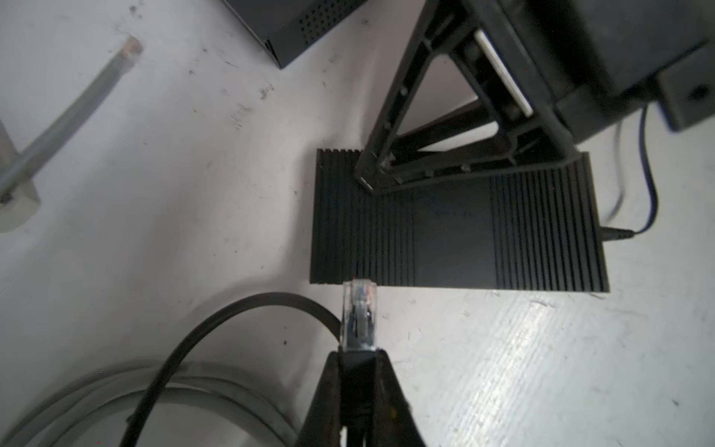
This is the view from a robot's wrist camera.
The plug is the target; the vertical direction the thin lead needs to travel in the image is down.
The direction the thin lead must move sideways to be horizontally centred in the image is left.
To reach the plug, the thin lead would have to move horizontally in the image, toward the left.
